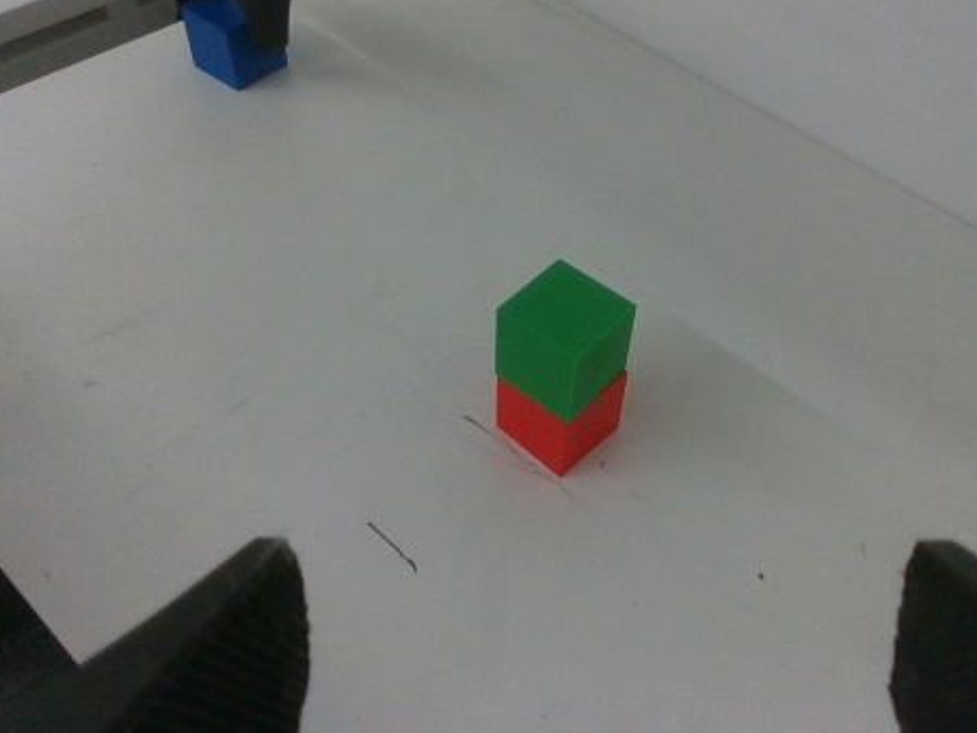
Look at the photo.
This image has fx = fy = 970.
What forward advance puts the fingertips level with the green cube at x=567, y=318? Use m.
0.35 metres
